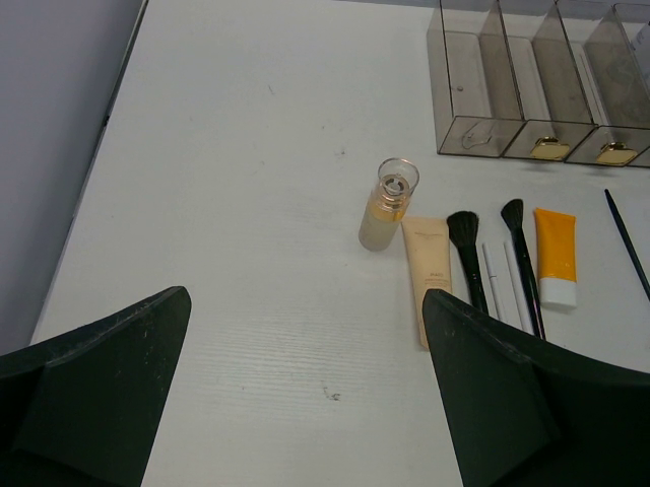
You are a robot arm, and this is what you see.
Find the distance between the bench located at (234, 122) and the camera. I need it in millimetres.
486 millimetres from the camera.
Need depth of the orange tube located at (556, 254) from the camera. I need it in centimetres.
About 41.1 centimetres.
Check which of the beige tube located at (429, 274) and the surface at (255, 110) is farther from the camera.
The surface at (255, 110) is deeper.
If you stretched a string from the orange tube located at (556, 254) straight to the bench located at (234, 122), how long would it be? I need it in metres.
Around 0.395 metres, point to point.
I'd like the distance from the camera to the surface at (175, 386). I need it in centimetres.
That's 36.1 centimetres.
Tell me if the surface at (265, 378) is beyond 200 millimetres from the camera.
yes
